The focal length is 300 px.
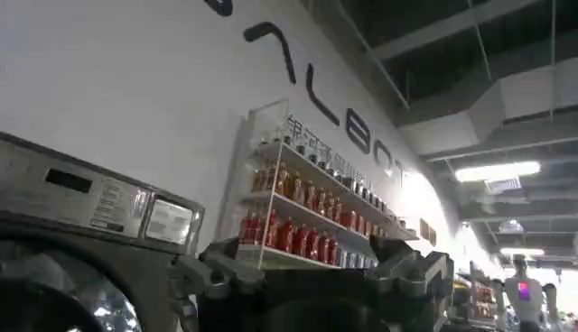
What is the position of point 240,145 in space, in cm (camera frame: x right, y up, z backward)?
(-36.4, 18.5, -210.7)

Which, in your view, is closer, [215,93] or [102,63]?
[102,63]

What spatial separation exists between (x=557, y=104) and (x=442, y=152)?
174.9cm

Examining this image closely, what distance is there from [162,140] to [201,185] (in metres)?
0.354

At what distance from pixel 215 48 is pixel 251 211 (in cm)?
114.1

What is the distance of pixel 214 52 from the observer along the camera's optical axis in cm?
203.1

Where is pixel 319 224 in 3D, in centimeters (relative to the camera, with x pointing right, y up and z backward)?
(20.3, -39.6, -227.5)

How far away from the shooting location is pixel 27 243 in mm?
498

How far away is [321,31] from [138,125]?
243.7 cm

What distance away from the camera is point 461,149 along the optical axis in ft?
17.435

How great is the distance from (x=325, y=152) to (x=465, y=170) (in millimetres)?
4128

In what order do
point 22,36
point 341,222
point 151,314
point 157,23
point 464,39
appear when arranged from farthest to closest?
point 464,39 → point 341,222 → point 157,23 → point 22,36 → point 151,314

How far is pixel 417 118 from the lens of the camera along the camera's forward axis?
4698 mm

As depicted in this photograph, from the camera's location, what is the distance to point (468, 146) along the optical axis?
5233mm

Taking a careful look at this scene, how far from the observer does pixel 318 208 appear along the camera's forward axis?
7.344 feet

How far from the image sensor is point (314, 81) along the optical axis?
3.022 meters

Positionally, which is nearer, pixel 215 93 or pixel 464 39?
pixel 215 93

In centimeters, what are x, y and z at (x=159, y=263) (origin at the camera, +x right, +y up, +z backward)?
(-30.3, -20.9, -67.7)

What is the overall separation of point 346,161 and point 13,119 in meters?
2.748

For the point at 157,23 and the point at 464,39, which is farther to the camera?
the point at 464,39

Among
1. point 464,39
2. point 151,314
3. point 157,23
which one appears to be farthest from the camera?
point 464,39

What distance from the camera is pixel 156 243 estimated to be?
67.7 centimetres

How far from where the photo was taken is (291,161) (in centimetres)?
201.7
